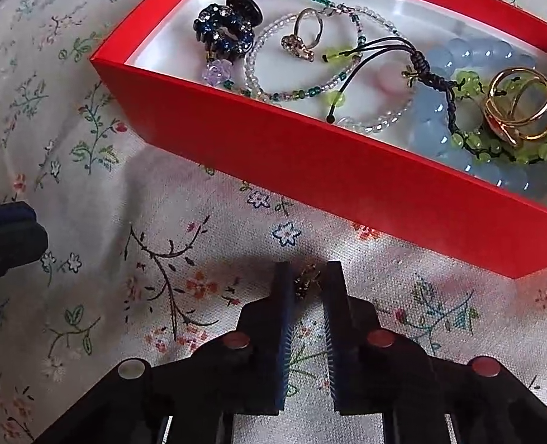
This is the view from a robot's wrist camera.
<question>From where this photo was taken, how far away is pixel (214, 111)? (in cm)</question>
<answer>10 centimetres.</answer>
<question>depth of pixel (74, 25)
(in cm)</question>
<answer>Depth: 19 centimetres.</answer>
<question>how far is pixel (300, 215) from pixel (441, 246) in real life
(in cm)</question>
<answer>I'd say 5 centimetres.</answer>
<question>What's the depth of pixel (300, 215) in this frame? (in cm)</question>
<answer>Looks like 13 centimetres.</answer>
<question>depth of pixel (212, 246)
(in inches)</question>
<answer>About 5 inches.</answer>
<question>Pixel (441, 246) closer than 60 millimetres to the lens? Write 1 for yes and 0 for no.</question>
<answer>0</answer>
